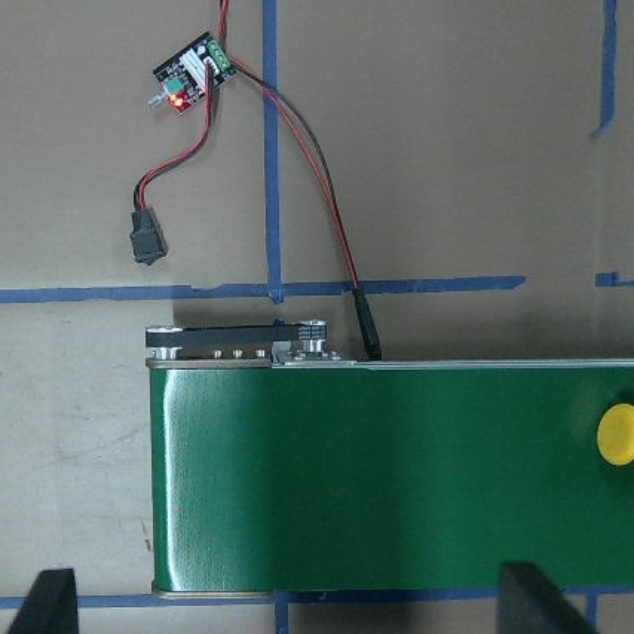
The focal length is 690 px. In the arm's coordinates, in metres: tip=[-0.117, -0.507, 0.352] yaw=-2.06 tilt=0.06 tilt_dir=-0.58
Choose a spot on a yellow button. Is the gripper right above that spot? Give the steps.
Yellow button: at (621, 431)
Going straight down, the gripper lands at: (249, 399)
Offset right in the picture ≈ 0.235 m
Offset up in the picture ≈ -0.023 m
Picture right, in the arm's axes = (cos(yaw), sin(yaw)) = (cos(-2.06), sin(-2.06)) = (-0.470, -0.883)
Picture up, in the arm's axes = (-sin(yaw), cos(yaw)) = (0.883, -0.470)
Move = offset right * picture right + offset up * picture up = 0.235 * (-0.470, -0.883) + (-0.023) * (0.883, -0.470) = (-0.131, -0.197) m
Target = tip + move = (-0.117, -0.507) + (-0.131, -0.197) = (-0.248, -0.704) m
Distance to move = sqrt((-0.131)^2 + (-0.197)^2) = 0.237 m
Lined up (within 0.02 m)? 0.237 >= 0.02, so no
